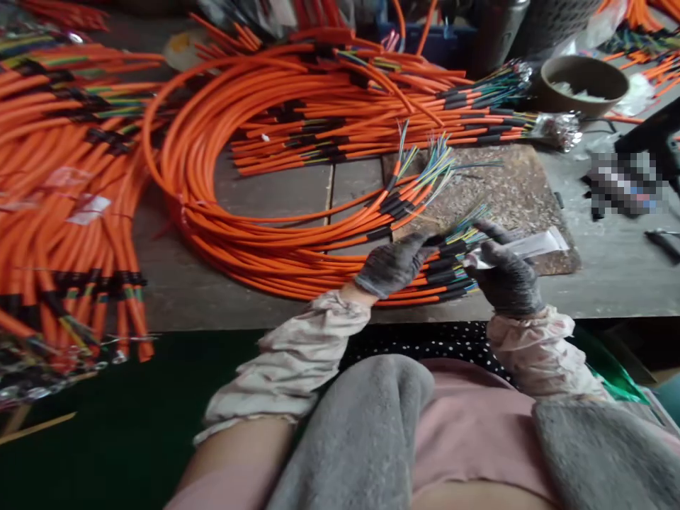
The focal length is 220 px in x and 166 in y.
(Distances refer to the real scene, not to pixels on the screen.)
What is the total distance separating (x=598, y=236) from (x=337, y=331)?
1.923ft

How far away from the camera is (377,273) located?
28.3 cm

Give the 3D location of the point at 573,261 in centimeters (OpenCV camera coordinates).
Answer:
(45.6, 1.7, 32.5)

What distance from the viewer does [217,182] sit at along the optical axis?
0.599 metres

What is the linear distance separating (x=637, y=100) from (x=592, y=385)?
93.4cm

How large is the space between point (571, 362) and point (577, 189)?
1.631 feet

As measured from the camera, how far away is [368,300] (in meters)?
0.292

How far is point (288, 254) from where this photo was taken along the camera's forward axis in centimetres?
47.3

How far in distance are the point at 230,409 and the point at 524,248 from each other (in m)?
0.386

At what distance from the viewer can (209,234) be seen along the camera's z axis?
51.5 centimetres

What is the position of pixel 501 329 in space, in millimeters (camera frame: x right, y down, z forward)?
(213, 135, 249)

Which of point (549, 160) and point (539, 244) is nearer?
point (539, 244)

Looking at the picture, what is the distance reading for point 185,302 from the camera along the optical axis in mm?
499

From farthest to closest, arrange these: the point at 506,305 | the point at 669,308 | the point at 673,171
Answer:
the point at 673,171
the point at 669,308
the point at 506,305

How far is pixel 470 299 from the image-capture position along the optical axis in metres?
0.371

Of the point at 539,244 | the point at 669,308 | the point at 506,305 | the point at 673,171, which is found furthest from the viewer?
the point at 673,171

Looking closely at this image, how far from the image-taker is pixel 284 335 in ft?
0.996

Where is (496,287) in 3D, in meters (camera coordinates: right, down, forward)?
(0.189, 0.054, 0.229)

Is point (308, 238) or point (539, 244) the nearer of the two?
point (539, 244)

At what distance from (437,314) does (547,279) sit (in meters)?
0.245

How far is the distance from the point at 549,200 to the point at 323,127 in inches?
21.06

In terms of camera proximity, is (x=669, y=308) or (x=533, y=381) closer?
(x=533, y=381)

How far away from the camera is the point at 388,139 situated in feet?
1.614
